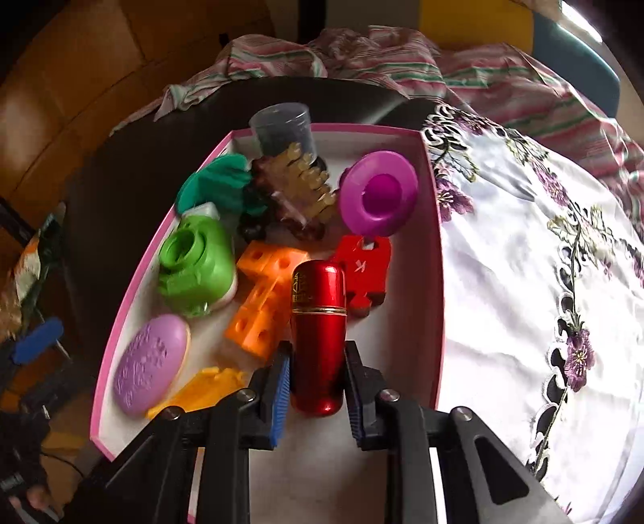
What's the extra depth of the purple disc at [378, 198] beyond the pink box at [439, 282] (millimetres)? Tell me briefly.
It's 33 millimetres farther away.

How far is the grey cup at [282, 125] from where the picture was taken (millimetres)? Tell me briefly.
That's 144 millimetres.

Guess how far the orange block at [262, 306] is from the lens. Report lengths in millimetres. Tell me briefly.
125 millimetres from the camera.

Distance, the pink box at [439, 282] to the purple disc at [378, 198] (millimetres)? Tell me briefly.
I'd say 66 millimetres.

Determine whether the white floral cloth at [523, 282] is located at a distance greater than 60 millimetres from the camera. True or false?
true

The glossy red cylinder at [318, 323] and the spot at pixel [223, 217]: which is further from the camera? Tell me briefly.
The spot at pixel [223, 217] is further.

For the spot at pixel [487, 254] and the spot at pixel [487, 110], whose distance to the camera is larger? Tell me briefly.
the spot at pixel [487, 110]

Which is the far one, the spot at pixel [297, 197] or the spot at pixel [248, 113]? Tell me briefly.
Probably the spot at pixel [248, 113].

